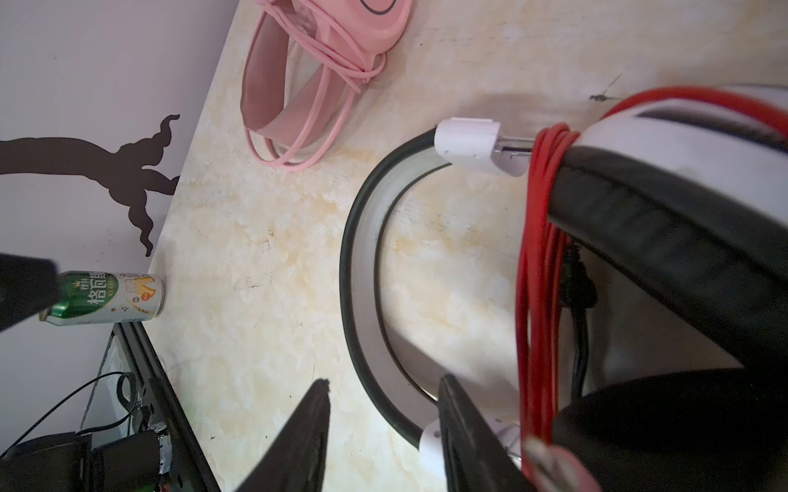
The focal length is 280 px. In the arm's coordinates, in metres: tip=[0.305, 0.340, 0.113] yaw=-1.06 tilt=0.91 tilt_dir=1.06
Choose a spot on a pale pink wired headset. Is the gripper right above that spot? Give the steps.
Pale pink wired headset: at (346, 31)
Going straight down, the gripper lands at: (466, 356)
Error right in the picture: about -0.048 m
Error up in the picture: about 0.209 m
Picture right, in the arm's axes = (cos(yaw), sin(yaw)) = (cos(-1.06), sin(-1.06)) = (0.489, -0.872)
Picture up, in the arm's axes = (-sin(yaw), cos(yaw)) = (0.872, 0.489)
Move = error right * picture right + error up * picture up = -0.048 * (0.489, -0.872) + 0.209 * (0.872, 0.489) = (0.159, 0.144) m
Target = tip + move = (0.305, 0.340) + (0.159, 0.144) = (0.464, 0.484) m
Length of the move = sqrt(0.159^2 + 0.144^2) = 0.215 m
Lined up (within 0.02 m)? 0.215 >= 0.02, so no
